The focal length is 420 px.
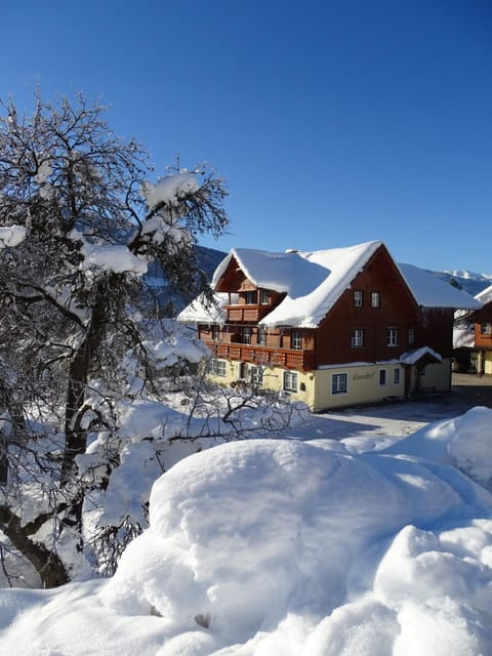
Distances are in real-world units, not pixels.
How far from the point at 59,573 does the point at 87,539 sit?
2.09ft

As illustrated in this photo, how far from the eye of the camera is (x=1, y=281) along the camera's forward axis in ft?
20.0

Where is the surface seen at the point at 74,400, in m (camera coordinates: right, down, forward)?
(-2.97, 1.25, 7.25)

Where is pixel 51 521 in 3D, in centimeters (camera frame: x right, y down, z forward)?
(-324, 323, 702)

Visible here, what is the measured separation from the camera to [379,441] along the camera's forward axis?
6.52 metres

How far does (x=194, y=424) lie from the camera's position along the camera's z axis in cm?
662

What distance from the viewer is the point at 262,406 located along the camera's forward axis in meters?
7.16

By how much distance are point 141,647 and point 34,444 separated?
3.71 m

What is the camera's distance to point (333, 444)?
192 inches

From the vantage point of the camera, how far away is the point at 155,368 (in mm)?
8594

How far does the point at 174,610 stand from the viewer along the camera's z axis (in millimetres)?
2561

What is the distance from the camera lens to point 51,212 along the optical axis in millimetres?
7062

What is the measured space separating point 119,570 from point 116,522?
3149 millimetres

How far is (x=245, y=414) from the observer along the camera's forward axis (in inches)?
287

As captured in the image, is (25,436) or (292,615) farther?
(25,436)

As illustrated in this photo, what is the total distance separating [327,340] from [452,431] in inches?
630

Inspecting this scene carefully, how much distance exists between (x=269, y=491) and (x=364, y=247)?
851 inches

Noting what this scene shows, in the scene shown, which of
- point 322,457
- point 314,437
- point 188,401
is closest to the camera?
point 322,457

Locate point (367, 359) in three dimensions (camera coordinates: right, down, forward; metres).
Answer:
(6.76, 1.74, 23.36)

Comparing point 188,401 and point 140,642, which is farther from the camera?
point 188,401

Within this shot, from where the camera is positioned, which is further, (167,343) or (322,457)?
(167,343)

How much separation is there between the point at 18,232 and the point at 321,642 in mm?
5696

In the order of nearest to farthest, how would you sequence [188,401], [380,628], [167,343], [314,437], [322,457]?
[380,628]
[322,457]
[188,401]
[167,343]
[314,437]
